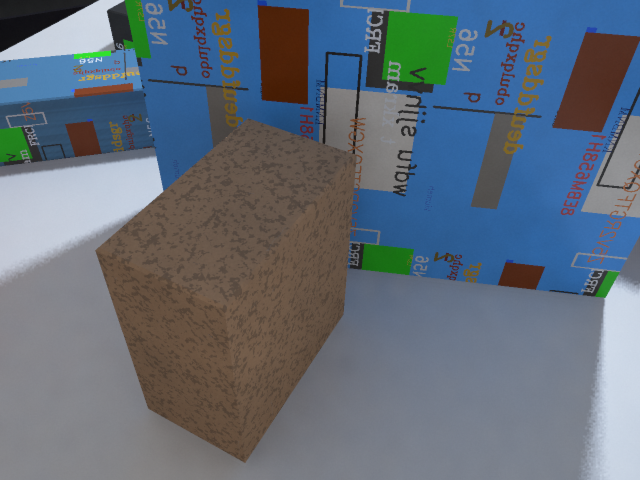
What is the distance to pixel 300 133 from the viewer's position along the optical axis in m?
0.218

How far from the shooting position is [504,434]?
21.0cm

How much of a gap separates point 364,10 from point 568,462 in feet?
0.531

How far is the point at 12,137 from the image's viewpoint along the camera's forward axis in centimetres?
29.9

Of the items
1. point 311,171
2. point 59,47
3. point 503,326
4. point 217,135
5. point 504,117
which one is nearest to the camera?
point 311,171

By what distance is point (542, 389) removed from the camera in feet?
0.731

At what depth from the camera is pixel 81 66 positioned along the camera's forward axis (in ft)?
1.027

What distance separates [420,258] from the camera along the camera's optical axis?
0.830 ft

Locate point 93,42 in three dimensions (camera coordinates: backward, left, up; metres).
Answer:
(-0.407, 0.153, 0.133)

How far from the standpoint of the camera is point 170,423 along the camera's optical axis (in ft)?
0.687

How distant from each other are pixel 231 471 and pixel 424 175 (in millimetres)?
123

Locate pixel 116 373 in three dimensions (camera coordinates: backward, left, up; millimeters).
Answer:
(-223, 75, -49)

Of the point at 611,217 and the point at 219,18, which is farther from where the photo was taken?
the point at 611,217

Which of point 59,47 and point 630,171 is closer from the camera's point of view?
point 630,171

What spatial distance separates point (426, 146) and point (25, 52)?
306 mm

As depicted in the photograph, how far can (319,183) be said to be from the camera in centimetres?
17.8
